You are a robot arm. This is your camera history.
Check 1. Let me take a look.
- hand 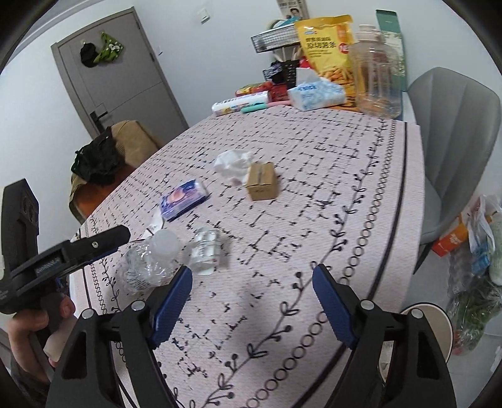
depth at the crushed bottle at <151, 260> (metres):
0.198
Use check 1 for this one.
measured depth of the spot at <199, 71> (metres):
1.125
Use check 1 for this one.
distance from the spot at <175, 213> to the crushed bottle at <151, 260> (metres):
0.090
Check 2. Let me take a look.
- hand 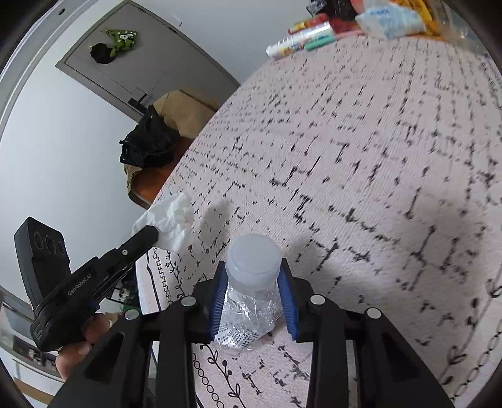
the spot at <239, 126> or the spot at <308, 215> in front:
spot at <308, 215>
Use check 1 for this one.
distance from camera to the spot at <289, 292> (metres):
0.157
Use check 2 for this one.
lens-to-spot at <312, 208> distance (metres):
0.156
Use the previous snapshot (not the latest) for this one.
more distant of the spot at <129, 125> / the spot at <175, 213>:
spot at <129, 125>
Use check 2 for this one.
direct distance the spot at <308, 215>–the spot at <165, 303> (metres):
0.226
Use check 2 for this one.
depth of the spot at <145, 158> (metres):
0.623
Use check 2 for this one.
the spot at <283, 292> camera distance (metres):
0.096
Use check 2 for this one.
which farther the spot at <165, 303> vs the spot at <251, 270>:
spot at <165, 303>
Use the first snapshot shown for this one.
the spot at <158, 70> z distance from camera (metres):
1.282
